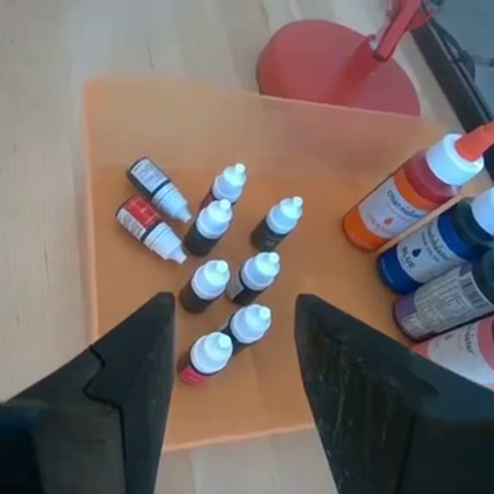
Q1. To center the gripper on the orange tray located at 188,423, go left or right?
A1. left

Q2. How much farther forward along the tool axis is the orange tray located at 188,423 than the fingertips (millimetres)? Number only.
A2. 86

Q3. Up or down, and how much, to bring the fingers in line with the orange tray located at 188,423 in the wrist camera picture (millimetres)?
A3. down by 110

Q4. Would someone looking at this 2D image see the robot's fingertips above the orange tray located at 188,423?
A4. yes

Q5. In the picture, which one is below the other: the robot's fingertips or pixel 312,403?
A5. pixel 312,403

